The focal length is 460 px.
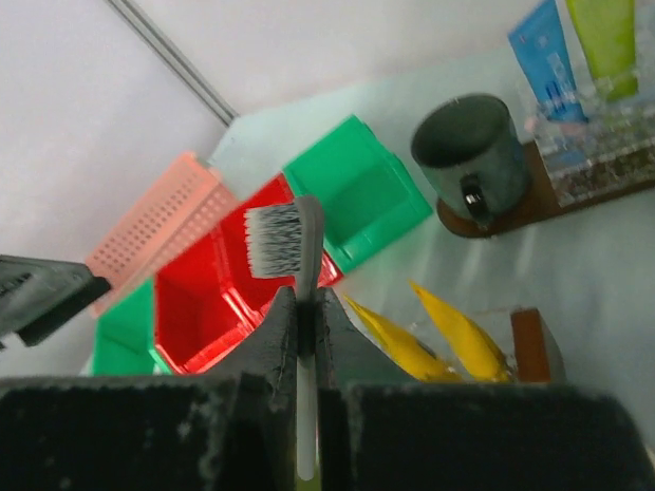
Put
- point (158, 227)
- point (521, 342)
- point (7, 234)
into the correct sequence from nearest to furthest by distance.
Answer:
point (521, 342)
point (7, 234)
point (158, 227)

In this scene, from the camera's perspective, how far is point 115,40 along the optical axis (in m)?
0.85

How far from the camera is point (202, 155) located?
1000mm

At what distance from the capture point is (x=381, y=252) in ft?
1.74

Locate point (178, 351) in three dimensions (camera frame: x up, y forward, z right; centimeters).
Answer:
(-13.2, 56.1, -18.8)

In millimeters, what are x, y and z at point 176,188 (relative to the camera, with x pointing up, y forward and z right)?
(109, 857, -289)

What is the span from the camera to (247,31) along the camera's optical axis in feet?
2.61

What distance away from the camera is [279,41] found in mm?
790

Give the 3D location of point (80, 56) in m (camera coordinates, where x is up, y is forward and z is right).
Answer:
(0.344, 0.801, -0.449)

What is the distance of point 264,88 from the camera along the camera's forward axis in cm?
90.4

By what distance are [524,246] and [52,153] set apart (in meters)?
0.77

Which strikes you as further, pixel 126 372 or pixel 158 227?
pixel 158 227

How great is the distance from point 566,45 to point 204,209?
1.665 feet

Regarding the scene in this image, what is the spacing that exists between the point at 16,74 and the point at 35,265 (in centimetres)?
63.3

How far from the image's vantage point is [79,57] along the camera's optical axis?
799mm

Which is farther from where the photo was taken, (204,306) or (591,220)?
(204,306)

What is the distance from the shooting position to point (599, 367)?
1.125ft

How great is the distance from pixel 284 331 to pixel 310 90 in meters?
0.82

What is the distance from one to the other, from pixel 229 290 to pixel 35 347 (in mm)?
478

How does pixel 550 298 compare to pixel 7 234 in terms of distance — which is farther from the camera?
pixel 7 234

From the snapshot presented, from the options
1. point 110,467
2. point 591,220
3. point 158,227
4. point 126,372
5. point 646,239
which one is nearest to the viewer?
point 110,467

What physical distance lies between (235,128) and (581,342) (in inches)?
31.44

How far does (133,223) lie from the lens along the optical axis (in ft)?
2.75
